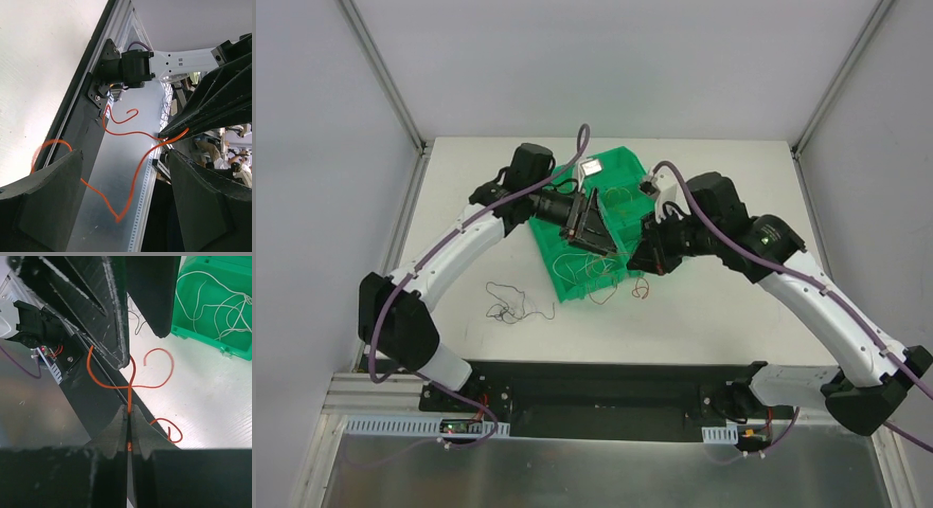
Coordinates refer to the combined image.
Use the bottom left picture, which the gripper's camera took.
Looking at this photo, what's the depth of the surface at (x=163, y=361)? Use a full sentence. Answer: Measured from the camera, the surface at (x=163, y=361) is 426 mm away.
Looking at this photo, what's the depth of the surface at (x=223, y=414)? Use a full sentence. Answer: Measured from the camera, the surface at (x=223, y=414) is 370 mm away.
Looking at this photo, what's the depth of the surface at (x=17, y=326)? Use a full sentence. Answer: Measured from the camera, the surface at (x=17, y=326) is 403 mm away.
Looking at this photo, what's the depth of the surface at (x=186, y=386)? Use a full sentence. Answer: Measured from the camera, the surface at (x=186, y=386) is 403 mm away.
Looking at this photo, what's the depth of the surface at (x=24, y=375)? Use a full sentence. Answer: Measured from the camera, the surface at (x=24, y=375) is 626 mm away.
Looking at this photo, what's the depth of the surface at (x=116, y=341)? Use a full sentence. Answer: Measured from the camera, the surface at (x=116, y=341) is 125 mm away.
